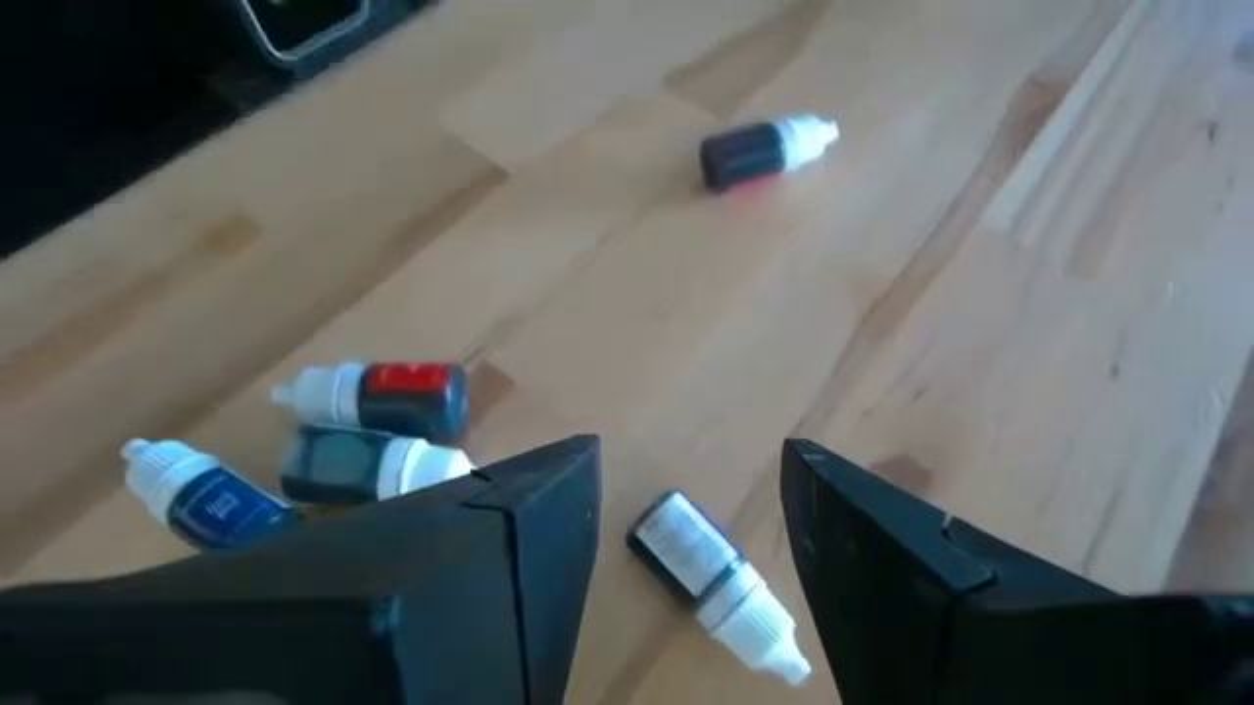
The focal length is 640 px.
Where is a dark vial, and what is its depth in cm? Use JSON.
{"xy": [763, 151], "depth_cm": 20.9}
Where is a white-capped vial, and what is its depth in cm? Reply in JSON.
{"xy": [714, 570], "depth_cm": 14.0}
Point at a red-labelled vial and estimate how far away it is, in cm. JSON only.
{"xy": [385, 394], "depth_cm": 15.8}
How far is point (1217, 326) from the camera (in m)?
0.197
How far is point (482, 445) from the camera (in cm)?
17.2
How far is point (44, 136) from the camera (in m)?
0.220
